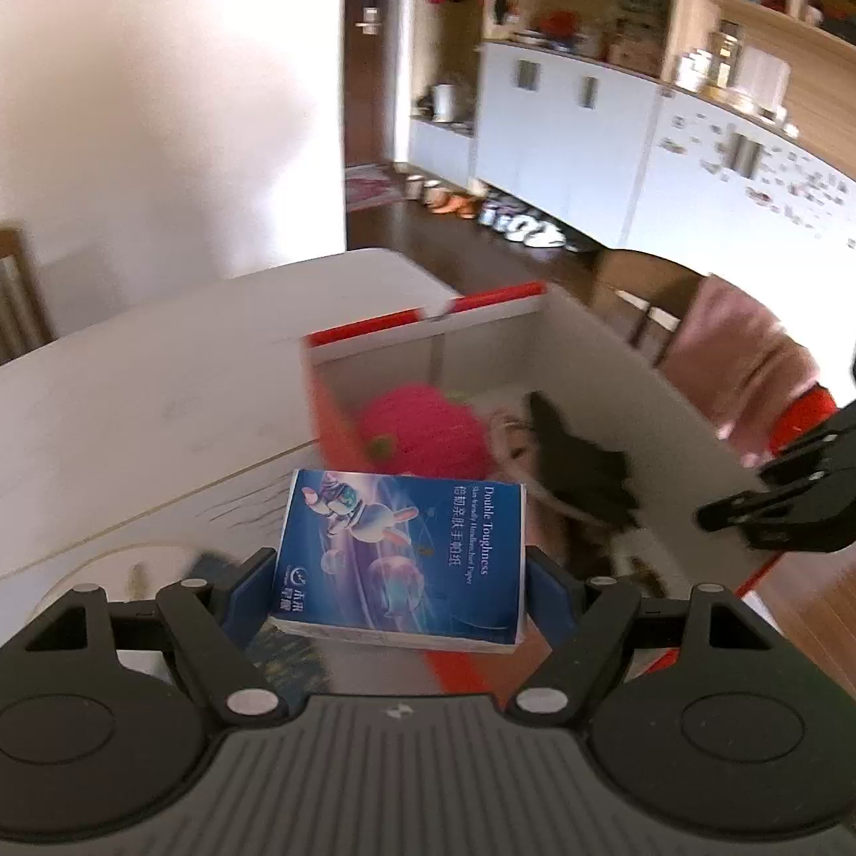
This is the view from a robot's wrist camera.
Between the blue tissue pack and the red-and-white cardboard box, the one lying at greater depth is the red-and-white cardboard box.
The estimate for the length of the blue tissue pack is 2.7in.
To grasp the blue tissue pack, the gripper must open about 1.9in.
